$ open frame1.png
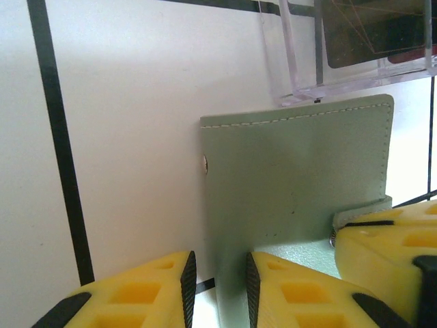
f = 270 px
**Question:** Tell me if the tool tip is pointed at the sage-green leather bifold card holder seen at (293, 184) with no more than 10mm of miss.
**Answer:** nope

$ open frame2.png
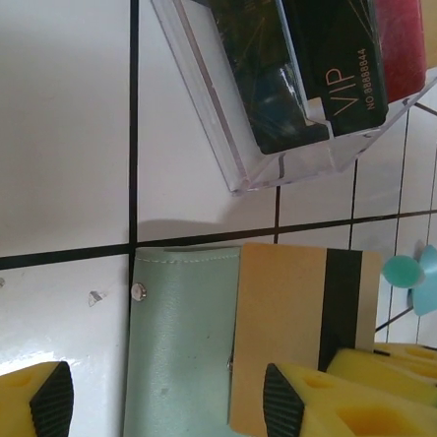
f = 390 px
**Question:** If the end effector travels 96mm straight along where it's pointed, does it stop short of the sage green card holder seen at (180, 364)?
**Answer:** nope

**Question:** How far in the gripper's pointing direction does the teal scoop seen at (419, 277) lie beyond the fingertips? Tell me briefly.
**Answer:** Looks like 182mm.

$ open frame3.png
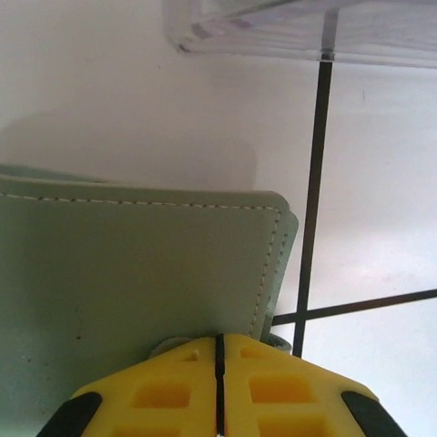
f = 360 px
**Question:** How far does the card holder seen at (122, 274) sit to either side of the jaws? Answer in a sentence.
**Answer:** My estimate is 22mm left.

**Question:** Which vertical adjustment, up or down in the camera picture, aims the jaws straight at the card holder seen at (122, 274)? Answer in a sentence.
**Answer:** Shift up.

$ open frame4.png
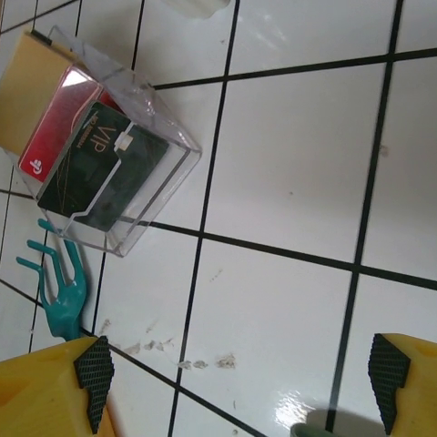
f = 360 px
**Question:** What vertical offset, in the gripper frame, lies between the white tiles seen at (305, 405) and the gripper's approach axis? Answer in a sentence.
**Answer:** I'd say 90mm down.

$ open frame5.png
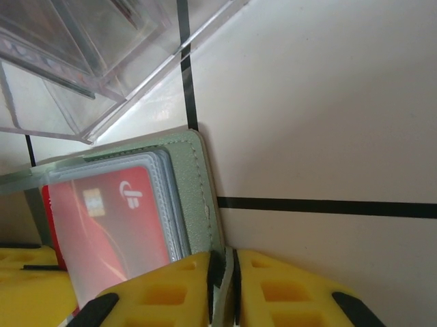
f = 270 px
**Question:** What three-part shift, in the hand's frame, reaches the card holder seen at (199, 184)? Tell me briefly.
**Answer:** 8mm left, 26mm up and 11mm forward, relative to the hand.

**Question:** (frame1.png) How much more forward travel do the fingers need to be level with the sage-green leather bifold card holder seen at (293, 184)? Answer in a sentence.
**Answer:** The sage-green leather bifold card holder seen at (293, 184) is 13mm ahead.

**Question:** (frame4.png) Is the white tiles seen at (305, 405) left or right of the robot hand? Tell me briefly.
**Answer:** Right, I think.

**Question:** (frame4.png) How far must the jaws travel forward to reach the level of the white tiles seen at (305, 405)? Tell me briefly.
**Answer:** Looks like 52mm.

